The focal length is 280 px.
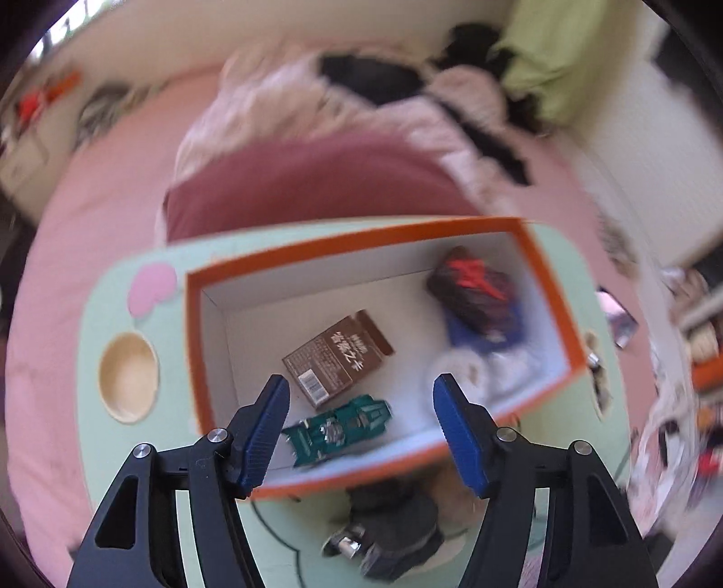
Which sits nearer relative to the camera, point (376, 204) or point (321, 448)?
point (321, 448)

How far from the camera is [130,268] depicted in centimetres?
19.8

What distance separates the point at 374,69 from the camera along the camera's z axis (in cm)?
50.6

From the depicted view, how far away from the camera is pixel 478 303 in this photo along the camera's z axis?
0.170 metres

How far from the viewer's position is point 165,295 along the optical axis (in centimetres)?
19.5

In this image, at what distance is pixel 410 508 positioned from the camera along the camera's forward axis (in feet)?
0.422

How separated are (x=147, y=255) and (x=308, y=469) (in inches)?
9.28

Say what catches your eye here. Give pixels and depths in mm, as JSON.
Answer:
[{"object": "green toy car", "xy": [341, 428], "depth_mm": 158}, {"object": "orange box", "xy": [549, 290], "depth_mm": 163}, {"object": "brown carton", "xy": [337, 360], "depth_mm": 180}]

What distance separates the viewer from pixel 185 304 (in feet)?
0.426

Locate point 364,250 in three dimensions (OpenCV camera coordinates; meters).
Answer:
(0.001, -0.035, 0.173)

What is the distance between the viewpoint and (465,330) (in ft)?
0.620

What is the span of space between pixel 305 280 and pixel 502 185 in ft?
1.838

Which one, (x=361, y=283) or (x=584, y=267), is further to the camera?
(x=584, y=267)

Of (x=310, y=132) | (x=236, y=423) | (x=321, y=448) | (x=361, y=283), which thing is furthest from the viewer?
(x=310, y=132)

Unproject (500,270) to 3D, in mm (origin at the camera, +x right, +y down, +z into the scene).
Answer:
(111, -28, 202)

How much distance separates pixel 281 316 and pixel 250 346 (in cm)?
3.2

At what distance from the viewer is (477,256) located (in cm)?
20.8

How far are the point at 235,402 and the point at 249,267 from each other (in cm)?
9.2
